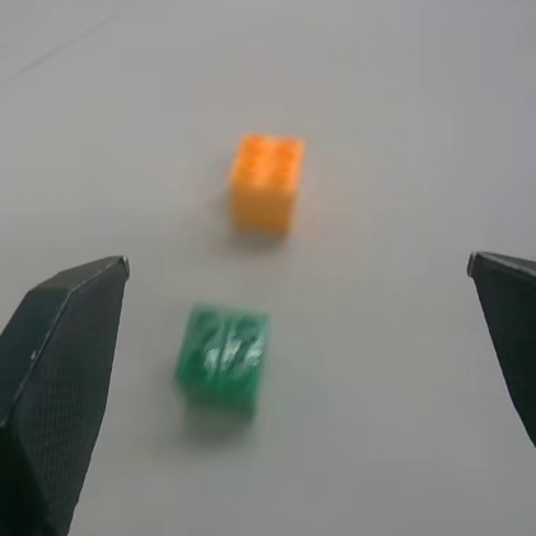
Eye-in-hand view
camera range to the yellow-orange cube: 228 millimeters
